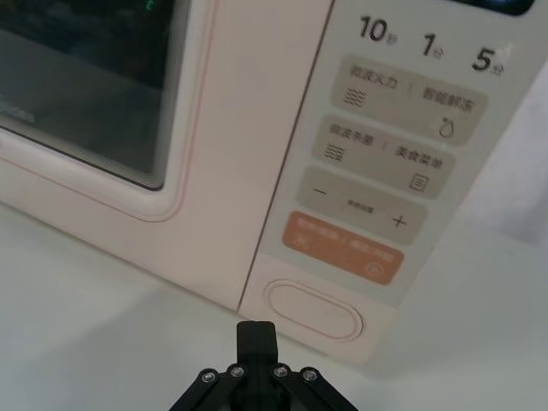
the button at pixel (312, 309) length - 5.6 cm
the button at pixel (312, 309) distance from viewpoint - 22.9 cm
